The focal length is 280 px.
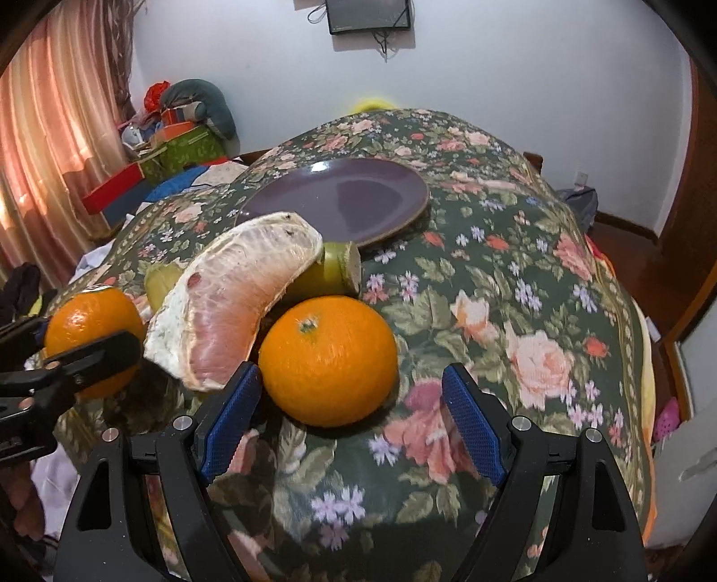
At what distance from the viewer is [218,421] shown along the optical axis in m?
0.071

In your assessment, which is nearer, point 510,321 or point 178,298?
point 178,298

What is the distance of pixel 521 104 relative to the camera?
0.947 m

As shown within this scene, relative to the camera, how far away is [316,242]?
0.511ft

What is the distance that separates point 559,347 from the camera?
145mm

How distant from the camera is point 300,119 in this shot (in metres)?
1.317

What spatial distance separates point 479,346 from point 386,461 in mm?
82

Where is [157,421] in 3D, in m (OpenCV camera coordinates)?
(-0.110, 0.071, 0.119)

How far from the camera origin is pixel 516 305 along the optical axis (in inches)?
6.72

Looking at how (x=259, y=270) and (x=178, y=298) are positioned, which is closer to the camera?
(x=178, y=298)

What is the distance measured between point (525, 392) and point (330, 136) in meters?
0.623

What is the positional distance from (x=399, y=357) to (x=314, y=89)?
155.1 cm

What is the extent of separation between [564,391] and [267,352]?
0.169m

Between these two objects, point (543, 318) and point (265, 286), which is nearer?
point (265, 286)

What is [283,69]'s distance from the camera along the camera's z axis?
3.587ft

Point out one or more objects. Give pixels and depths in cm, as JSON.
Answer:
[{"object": "pomelo wedge", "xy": [237, 295], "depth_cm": 12.1}]

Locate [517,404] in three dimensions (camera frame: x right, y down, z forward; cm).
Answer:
(9.1, 5.9, 12.2)

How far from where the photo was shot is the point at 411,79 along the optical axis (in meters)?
1.035
